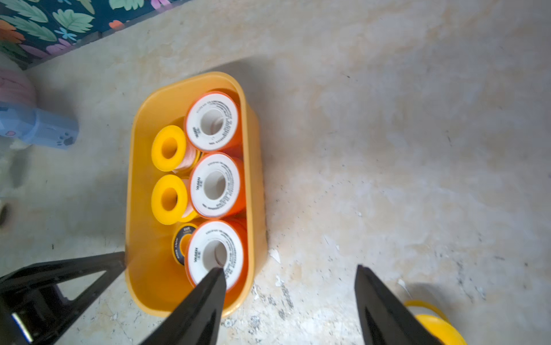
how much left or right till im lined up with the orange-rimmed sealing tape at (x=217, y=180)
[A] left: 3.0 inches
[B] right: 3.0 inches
A
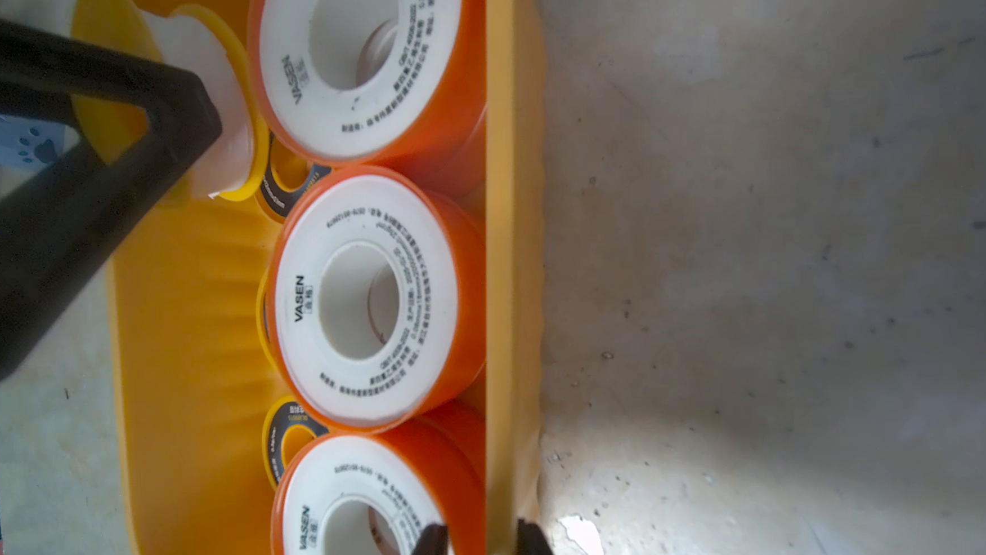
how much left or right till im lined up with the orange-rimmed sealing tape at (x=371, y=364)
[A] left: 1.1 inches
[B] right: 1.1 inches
A
